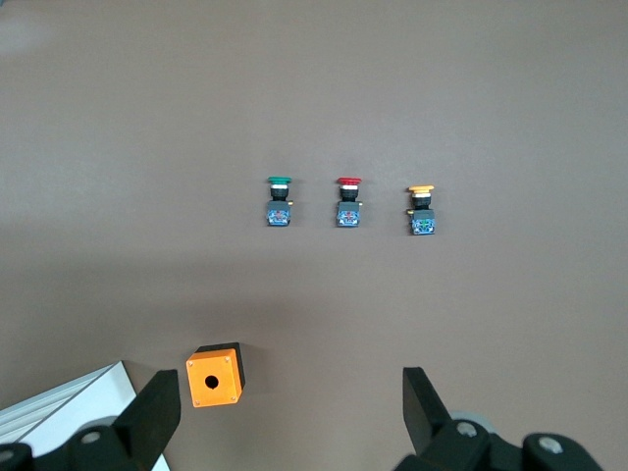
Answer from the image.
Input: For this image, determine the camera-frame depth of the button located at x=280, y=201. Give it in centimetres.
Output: 60.6 cm
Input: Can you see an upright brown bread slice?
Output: Nope
